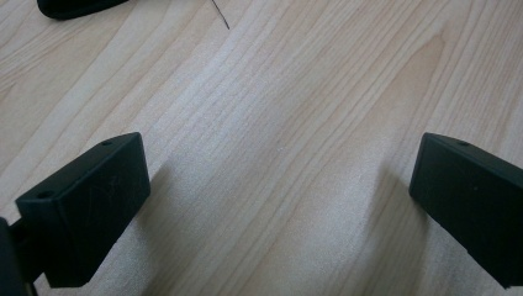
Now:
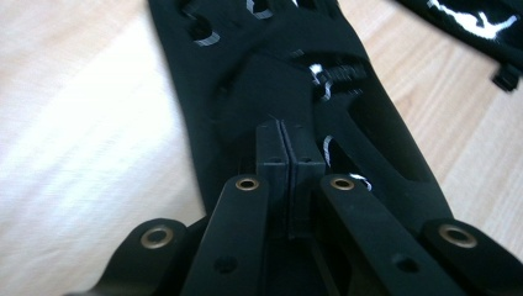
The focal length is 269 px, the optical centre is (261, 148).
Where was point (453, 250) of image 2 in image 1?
on the gripper
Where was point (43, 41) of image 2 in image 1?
[44, 54]
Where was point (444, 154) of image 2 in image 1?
[502, 90]
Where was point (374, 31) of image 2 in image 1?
out of view
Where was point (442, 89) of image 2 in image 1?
[479, 21]
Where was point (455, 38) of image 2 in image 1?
out of view
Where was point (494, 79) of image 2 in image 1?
out of view
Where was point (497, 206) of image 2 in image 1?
out of view
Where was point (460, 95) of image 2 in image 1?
[505, 22]
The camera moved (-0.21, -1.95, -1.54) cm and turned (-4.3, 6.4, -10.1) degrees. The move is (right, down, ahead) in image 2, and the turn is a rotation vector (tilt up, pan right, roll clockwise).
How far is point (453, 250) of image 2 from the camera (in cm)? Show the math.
Match in image 1: it moves with the camera, so can't triangulate
Depth ~ 5.3 cm
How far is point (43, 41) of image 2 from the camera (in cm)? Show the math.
Match in image 1: (44, 54)
Lens distortion: small
Without the rotation = (44, 54) rotated by (4.3, -6.4, 10.1) degrees = (5, -26)
Parallax in y = -26 - 41 = -67 px
Pixels from centre = -26 - 148 = -174 px
Depth = (focal length * move down - pixels from centre * move ahead) / parallax = (269 * (-1.95) - (-174) * (-1.54)) / (-67) = (-524.55 - 267.96) / (-67) = -792.51 / (-67) = 11.8 cm
